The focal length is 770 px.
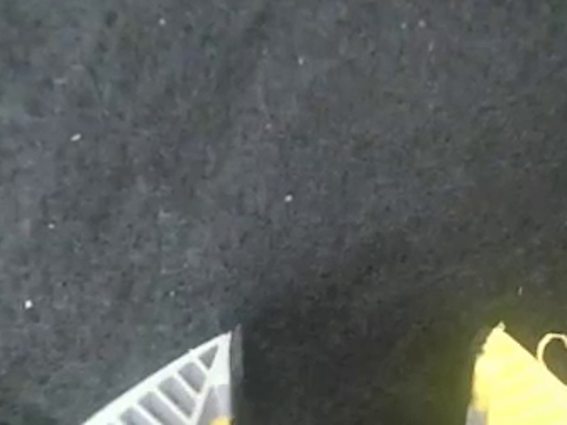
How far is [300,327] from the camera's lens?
0.12 meters

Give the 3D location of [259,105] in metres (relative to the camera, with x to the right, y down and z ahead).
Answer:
(-0.003, -0.016, 0.115)

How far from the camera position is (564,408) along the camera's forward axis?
0.10 meters

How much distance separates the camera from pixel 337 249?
4.74 inches

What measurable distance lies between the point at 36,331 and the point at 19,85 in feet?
0.12

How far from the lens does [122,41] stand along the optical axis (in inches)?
4.45

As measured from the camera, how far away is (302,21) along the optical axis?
11.3cm

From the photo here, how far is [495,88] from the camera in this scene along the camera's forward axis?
115 mm

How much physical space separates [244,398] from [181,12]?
61 millimetres

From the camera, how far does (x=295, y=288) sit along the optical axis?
122 millimetres

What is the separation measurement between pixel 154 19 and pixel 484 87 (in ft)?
0.16

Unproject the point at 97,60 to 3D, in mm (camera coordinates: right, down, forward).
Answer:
(-27, -22, 114)

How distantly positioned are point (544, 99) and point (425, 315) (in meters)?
0.04

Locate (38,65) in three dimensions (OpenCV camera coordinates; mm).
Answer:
(-35, -21, 114)

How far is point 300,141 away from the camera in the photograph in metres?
0.12

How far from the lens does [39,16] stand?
0.368 ft

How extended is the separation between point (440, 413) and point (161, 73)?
7.1 centimetres
